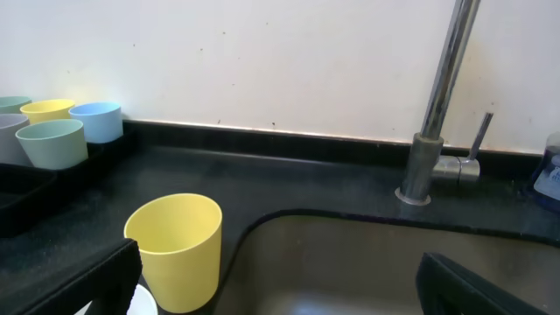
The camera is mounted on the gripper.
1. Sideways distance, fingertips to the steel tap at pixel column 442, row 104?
19.1 cm to the right
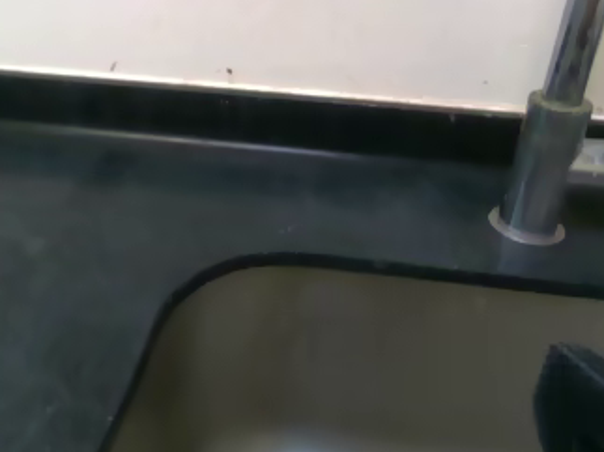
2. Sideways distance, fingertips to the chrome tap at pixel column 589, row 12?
18.9 cm to the right
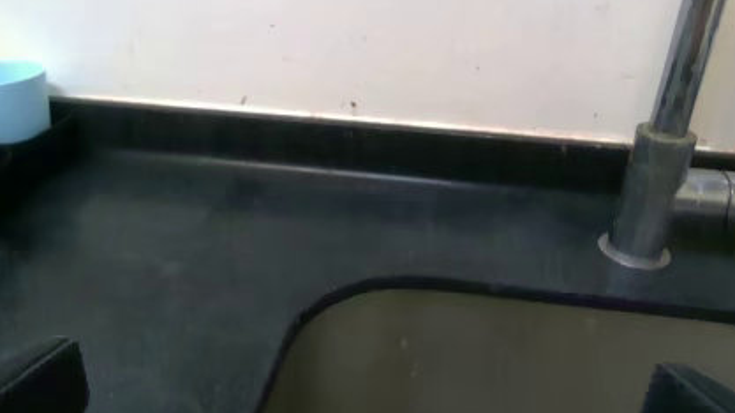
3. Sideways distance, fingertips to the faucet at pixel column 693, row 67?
19.1 cm to the right
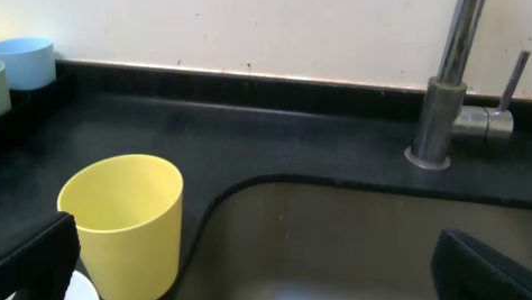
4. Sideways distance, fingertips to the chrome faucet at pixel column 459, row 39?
18.7 cm to the right
